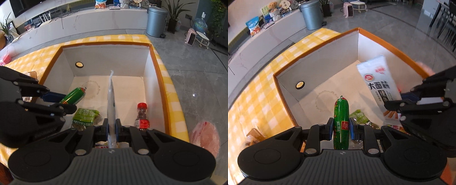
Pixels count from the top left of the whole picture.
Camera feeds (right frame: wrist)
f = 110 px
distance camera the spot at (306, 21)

1090 mm

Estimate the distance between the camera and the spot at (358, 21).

1234 mm

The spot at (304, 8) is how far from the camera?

894 mm

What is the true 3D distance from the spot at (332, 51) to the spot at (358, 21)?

1410 mm

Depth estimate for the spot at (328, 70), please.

253 mm

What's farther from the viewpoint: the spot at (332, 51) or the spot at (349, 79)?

The spot at (349, 79)

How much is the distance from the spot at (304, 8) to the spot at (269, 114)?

1305 mm

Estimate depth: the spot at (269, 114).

235 mm

